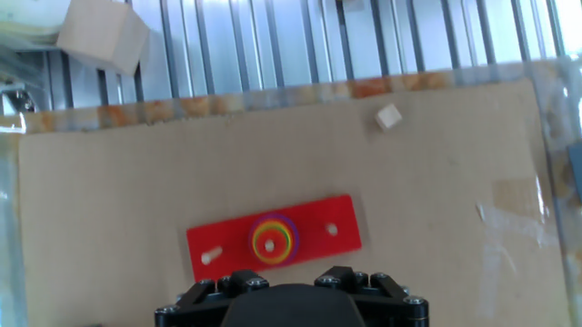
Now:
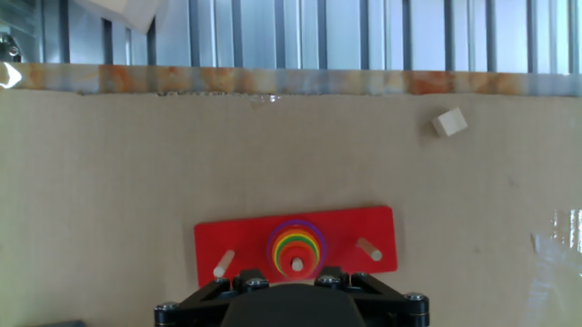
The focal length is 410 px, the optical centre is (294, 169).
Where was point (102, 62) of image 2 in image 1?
[99, 104]
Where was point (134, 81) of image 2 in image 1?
[126, 116]
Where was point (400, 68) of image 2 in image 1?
[344, 78]
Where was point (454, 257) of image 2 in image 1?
[411, 231]
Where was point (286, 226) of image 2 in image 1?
[264, 222]
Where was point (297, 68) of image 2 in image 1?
[259, 89]
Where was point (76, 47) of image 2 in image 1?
[78, 95]
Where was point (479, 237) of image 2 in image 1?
[431, 212]
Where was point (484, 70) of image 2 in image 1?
[415, 71]
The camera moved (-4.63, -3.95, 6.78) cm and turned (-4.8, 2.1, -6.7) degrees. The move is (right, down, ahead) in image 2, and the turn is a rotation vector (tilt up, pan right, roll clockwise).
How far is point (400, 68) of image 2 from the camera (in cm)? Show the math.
Same point in image 1: (344, 78)
Lens distortion: small
Corrected for the turn = (344, 78) rotated by (4.8, -2.1, 6.7) degrees = (342, 48)
Parallax in x = 342 - 400 = -58 px
Pixels from centre = 342 - 294 = 48 px
Depth = (focal length * move right - pixels from centre * move ahead) / parallax = (410 * (-4.63) - 48 * 6.78) / (-58) = (-1898.3 - 325.44) / (-58) = -2223.74 / (-58) = 38.3 cm
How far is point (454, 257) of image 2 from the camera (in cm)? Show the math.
Same point in image 1: (411, 231)
Lens distortion: small
Corrected for the turn = (411, 231) rotated by (4.8, -2.1, 6.7) degrees = (388, 208)
Parallax in x = 388 - 454 = -66 px
Pixels from centre = 388 - 294 = 94 px
Depth = (focal length * move right - pixels from centre * move ahead) / parallax = (410 * (-4.63) - 94 * 6.78) / (-66) = (-1898.3 - 637.32) / (-66) = -2535.62 / (-66) = 38.4 cm
